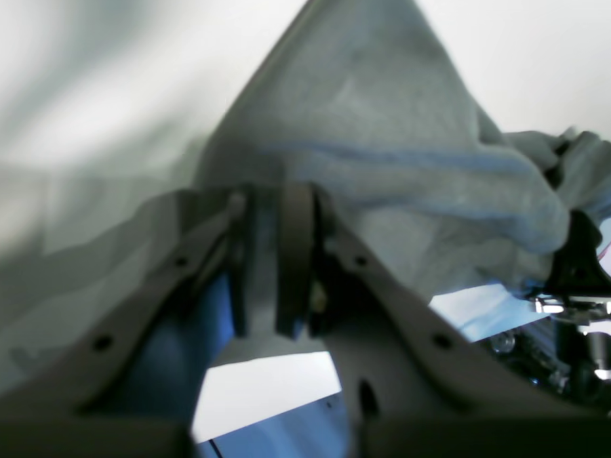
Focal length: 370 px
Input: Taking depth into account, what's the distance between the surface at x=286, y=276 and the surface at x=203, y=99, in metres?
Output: 0.069 m
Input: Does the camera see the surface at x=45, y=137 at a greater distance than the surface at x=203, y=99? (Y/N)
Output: N
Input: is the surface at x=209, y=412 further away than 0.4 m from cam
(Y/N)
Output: N
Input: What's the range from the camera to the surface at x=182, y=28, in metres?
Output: 0.106 m
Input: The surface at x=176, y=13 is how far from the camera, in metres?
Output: 0.103 m
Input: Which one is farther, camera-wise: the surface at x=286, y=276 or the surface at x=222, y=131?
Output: The surface at x=222, y=131
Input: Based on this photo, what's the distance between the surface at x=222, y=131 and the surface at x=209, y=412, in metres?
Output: 0.195 m
